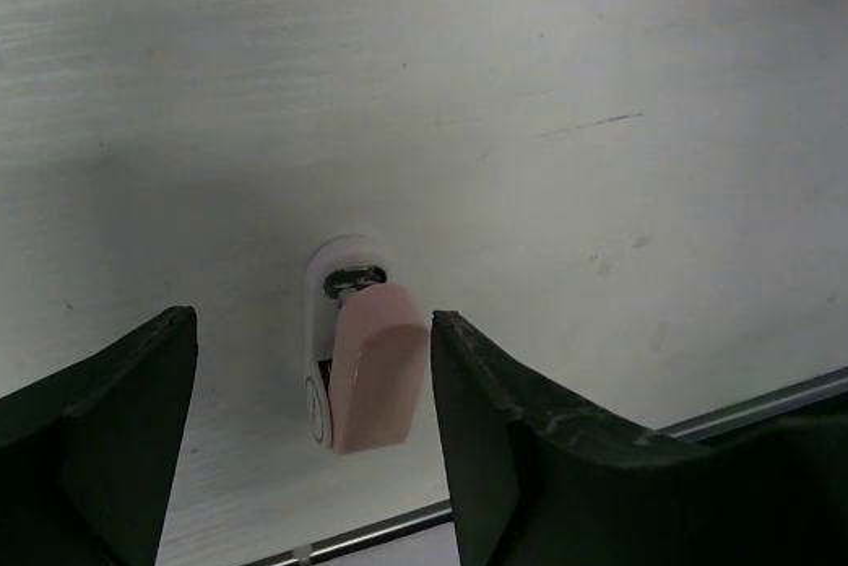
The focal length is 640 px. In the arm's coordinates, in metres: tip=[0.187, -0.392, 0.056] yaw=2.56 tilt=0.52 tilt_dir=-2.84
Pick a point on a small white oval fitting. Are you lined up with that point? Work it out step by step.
Small white oval fitting: pixel (332, 264)
Where the gripper would land: (268, 248)
Error right in the picture ≈ 0.017 m
Error up in the picture ≈ -0.006 m
Picture right, in the arm's axes = (cos(yaw), sin(yaw)) = (cos(2.56), sin(2.56)) = (-0.836, 0.549)
Picture up, in the arm's axes = (-sin(yaw), cos(yaw)) = (-0.549, -0.836)
Move = error right × picture right + error up × picture up = 0.017 × (-0.836, 0.549) + (-0.006) × (-0.549, -0.836) = (-0.011, 0.014) m
Goal = tip + move = (0.187, -0.392) + (-0.011, 0.014) = (0.176, -0.378) m
Distance to move = √((-0.011)² + 0.014²) = 0.018 m
Lined up (within 0.02 m)? 0.018 < 0.02, so yes
